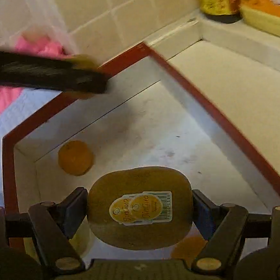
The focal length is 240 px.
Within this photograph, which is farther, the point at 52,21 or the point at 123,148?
the point at 52,21

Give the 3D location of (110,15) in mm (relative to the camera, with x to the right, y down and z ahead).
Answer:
(-46, -190, 336)

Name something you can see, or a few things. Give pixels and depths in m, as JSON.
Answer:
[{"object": "orange fruit", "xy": [75, 157], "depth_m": 0.276}, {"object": "larger kiwi", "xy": [140, 208], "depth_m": 0.114}]

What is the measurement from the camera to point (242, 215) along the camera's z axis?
0.085 m

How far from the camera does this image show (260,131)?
0.291 metres

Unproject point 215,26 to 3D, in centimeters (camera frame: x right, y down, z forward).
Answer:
(13.9, -20.7, 39.5)

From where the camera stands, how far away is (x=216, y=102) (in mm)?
342

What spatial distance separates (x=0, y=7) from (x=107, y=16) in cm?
24.7

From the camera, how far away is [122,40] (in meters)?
0.375

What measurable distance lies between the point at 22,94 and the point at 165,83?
0.300 meters

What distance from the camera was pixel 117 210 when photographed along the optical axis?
116 mm

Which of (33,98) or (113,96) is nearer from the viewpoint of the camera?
(113,96)

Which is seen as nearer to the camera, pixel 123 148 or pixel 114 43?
pixel 123 148

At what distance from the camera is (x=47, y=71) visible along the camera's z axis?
13.3 centimetres

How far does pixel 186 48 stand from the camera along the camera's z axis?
44.2 cm

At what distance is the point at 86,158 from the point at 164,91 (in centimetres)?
13.1

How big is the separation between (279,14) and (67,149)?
36.1 cm

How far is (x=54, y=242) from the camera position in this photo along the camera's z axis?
6.7cm
